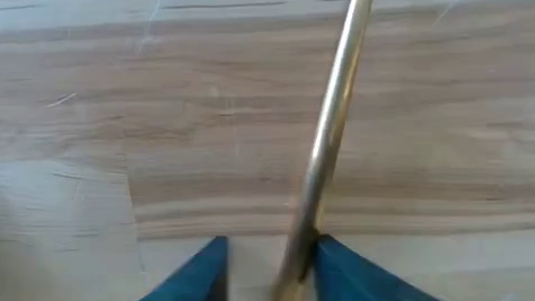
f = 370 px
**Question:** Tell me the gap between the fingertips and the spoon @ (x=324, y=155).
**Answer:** 3.3cm

